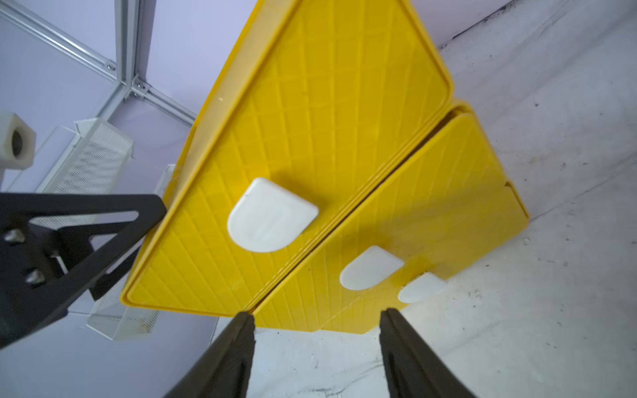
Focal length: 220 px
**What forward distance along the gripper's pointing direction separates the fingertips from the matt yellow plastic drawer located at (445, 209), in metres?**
0.054 metres

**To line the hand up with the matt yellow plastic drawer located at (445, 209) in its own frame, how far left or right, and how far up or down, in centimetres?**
Right 7.7 centimetres; up 2.1 centimetres

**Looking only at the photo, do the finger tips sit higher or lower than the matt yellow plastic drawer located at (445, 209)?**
Lower

